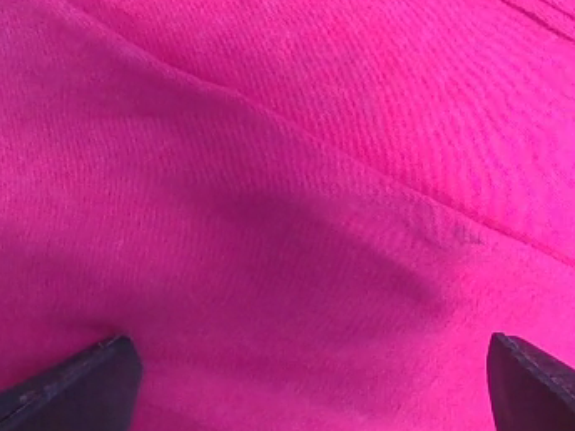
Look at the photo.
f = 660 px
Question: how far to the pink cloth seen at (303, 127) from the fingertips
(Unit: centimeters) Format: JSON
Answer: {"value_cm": 5.0}

